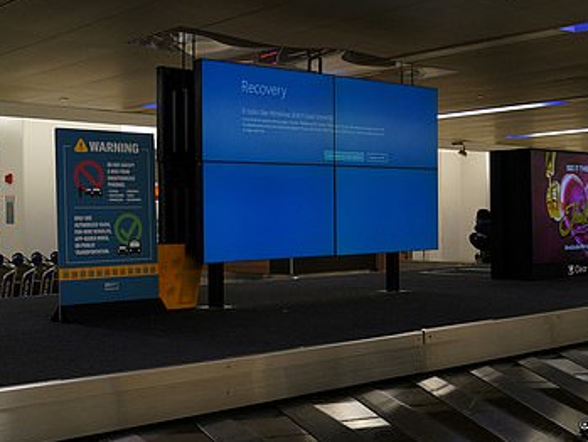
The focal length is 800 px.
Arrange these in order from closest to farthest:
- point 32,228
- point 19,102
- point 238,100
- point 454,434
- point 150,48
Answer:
point 454,434 < point 238,100 < point 150,48 < point 19,102 < point 32,228

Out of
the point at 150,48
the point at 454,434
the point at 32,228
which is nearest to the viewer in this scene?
the point at 454,434

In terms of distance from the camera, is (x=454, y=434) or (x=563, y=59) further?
(x=563, y=59)

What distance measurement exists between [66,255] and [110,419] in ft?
7.83

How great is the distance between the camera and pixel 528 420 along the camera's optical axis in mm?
4520

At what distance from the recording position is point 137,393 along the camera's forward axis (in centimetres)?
370

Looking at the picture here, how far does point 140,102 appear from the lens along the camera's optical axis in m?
13.5

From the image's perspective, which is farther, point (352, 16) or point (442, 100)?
point (442, 100)

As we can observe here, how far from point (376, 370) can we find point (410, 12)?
13.8ft

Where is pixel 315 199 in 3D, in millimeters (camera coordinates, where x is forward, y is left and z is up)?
(6902, -190, 182)

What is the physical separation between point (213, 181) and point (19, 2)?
2.62m

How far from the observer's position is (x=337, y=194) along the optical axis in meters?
7.06

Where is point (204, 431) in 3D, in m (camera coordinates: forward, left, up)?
(3.79, 0.42, -0.99)

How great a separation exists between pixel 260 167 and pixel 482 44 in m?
3.80

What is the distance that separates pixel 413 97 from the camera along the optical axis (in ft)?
24.9

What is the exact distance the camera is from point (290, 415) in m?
4.11

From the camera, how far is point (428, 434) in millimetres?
4135

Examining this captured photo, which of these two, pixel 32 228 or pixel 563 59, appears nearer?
pixel 563 59

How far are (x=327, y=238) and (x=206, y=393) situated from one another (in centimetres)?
322

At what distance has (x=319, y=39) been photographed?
875 centimetres

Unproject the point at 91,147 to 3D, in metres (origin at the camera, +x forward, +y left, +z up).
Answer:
(5.87, 1.47, 0.53)

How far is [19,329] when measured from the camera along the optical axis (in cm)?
534

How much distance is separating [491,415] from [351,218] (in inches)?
116
